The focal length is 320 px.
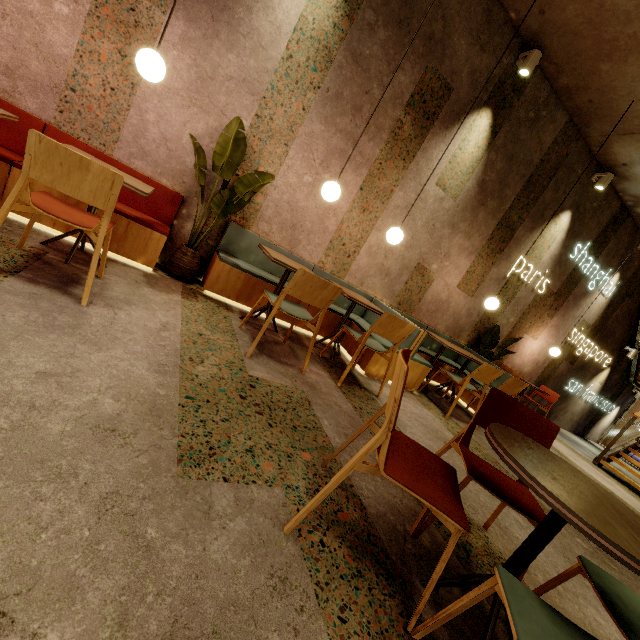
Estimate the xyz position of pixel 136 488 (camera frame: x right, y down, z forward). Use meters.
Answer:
(-0.67, 0.61, 1.17)

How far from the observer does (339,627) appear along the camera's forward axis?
3.60ft

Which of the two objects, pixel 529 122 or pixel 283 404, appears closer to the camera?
pixel 283 404

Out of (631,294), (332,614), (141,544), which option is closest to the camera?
(141,544)

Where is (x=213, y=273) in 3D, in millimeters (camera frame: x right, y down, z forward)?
(-1153, -503, 3465)

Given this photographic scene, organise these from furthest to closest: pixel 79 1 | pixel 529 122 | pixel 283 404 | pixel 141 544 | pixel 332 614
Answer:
pixel 529 122
pixel 79 1
pixel 283 404
pixel 332 614
pixel 141 544

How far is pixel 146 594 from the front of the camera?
0.91 m

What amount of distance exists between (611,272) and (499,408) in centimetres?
733

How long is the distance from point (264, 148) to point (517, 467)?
3.72 metres

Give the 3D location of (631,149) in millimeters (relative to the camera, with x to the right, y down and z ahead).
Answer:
(4707, -2577, 4836)

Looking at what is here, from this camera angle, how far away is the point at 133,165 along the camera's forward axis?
3.24 meters

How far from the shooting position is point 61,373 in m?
1.46

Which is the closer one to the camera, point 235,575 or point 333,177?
point 235,575

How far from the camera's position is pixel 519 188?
201 inches

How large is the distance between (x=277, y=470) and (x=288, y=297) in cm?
250

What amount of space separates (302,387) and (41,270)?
6.64 ft

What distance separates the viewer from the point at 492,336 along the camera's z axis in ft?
19.6

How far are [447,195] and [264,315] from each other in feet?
10.5

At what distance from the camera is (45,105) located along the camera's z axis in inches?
112

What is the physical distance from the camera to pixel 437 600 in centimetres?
142

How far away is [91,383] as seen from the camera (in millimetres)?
1503

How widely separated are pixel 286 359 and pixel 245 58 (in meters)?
3.03
